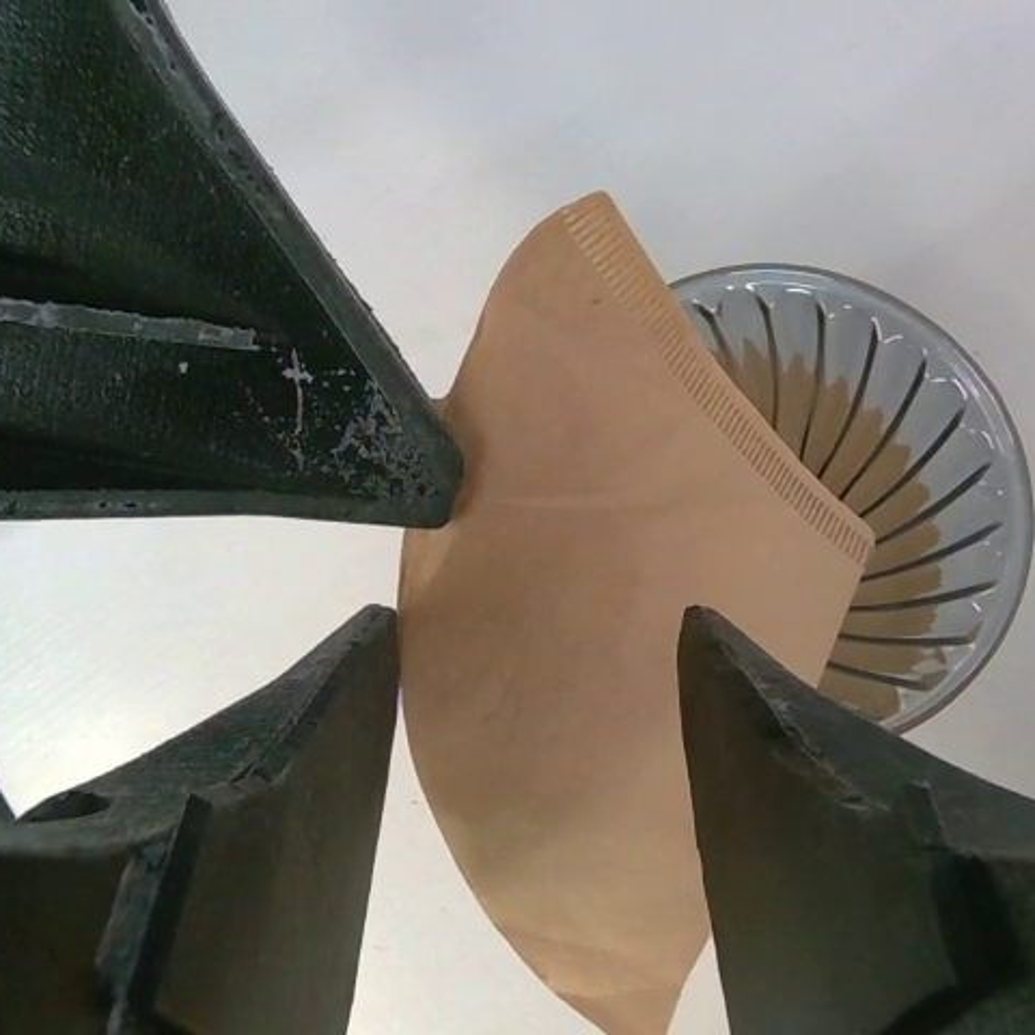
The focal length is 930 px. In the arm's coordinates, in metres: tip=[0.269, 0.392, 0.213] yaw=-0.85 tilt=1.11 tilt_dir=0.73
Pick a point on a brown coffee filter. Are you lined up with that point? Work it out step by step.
Brown coffee filter: pixel (645, 507)
Going straight down, the gripper lands at: (539, 623)
Offset right in the picture ≈ 0.017 m
Offset up in the picture ≈ 0.020 m
Picture right, in the arm's axes = (cos(yaw), sin(yaw)) = (cos(-0.85), sin(-0.85)) = (0.660, -0.751)
Picture up, in the arm's axes = (-sin(yaw), cos(yaw)) = (0.751, 0.660)
Move = offset right × picture right + offset up × picture up = 0.017 × (0.660, -0.751) + 0.020 × (0.751, 0.660) = (0.026, 0.000) m
Goal = tip + move = (0.269, 0.392) + (0.026, 0.000) = (0.295, 0.392) m
Distance to move = √(0.026² + 0.000²) = 0.026 m
Lined up (within 0.02 m)? 0.026 ≥ 0.02, so no
